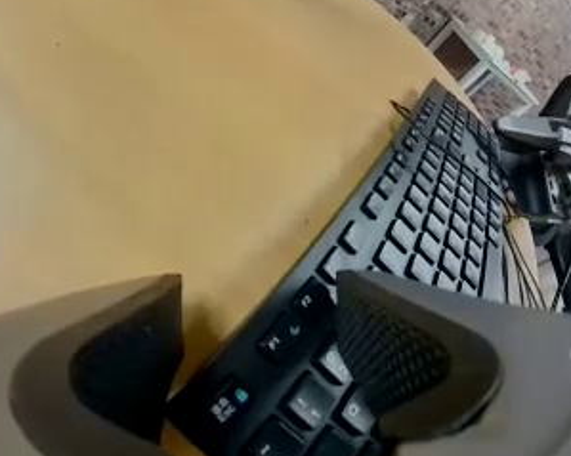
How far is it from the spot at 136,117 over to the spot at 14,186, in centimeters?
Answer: Around 6.8 cm.
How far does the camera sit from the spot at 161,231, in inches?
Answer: Around 4.6 in.
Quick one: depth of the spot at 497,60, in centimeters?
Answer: Around 151.9 cm.
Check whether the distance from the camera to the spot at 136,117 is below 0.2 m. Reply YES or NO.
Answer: YES.
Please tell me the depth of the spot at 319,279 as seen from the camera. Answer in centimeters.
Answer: Around 13.6 cm.
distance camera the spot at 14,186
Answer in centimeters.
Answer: Around 8.8 cm.
